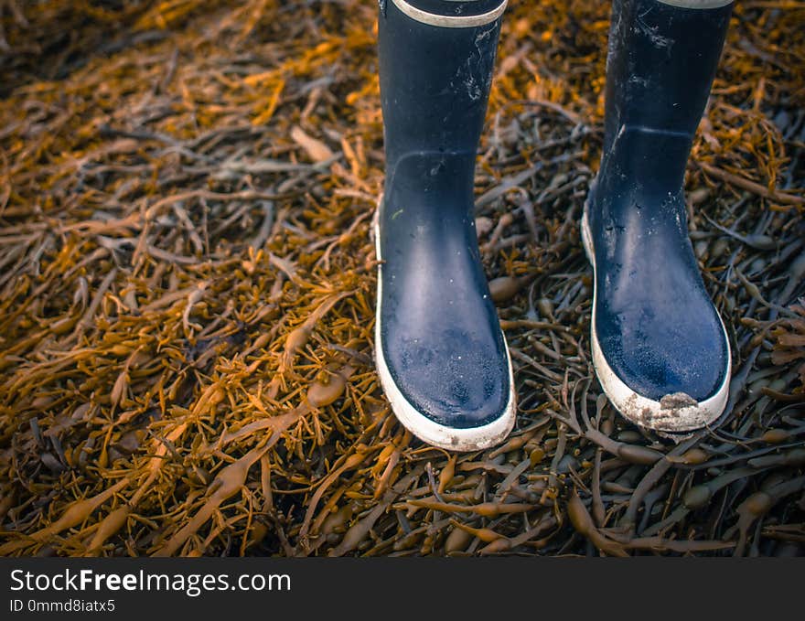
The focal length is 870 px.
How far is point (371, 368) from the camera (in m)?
0.72
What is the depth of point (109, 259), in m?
0.86
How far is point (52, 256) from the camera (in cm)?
86.6
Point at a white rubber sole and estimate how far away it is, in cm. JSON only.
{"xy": [418, 417], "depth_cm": 65.9}
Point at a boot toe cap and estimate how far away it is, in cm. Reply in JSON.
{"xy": [449, 387], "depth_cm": 65.8}
